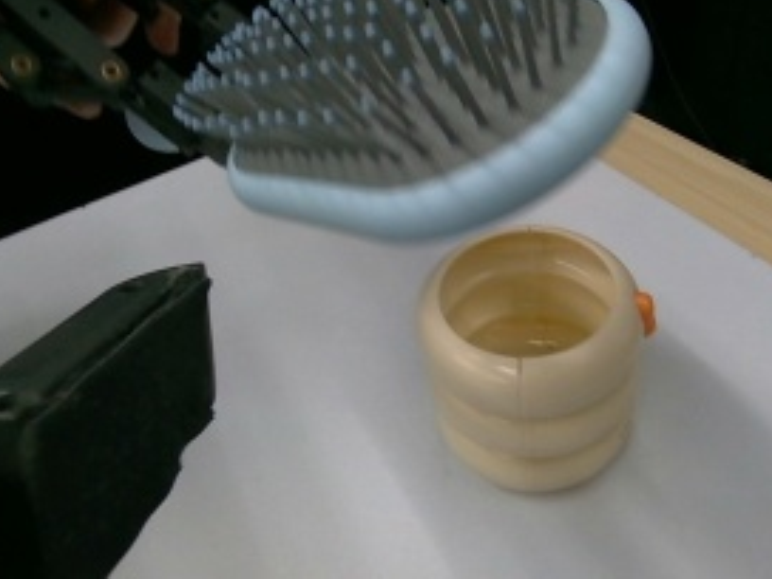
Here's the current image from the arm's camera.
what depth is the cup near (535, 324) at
32.3 cm
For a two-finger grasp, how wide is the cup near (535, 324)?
9.8 cm
